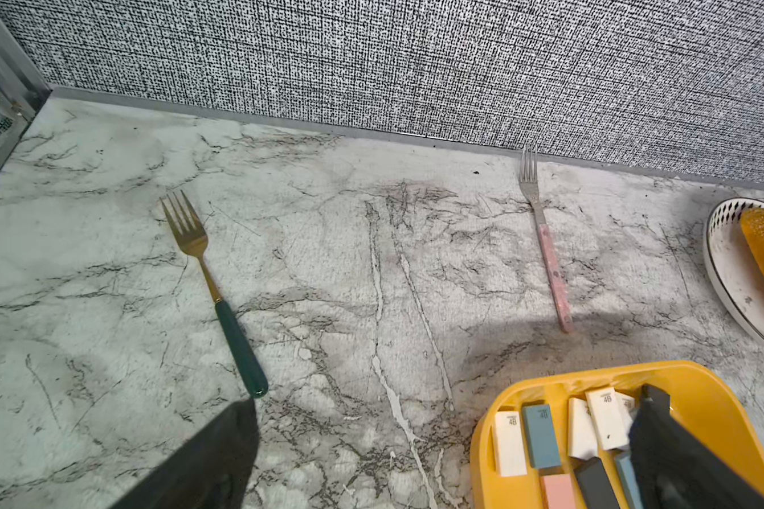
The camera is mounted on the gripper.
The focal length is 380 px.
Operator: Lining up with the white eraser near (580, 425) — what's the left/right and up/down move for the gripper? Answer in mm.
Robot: right by 124 / down by 220
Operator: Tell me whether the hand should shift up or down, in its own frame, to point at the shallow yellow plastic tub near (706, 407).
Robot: down
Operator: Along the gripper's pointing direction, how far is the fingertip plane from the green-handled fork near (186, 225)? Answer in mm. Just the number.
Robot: 241
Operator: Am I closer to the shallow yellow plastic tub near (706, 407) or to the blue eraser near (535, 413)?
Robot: blue eraser
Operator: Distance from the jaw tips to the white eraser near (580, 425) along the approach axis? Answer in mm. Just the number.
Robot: 149
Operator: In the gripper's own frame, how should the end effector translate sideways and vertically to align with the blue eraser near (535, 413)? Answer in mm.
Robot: right by 83 / down by 205
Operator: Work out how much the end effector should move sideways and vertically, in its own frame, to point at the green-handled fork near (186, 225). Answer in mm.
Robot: left by 229 / down by 89
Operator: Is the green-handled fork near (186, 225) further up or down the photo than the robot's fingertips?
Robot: up
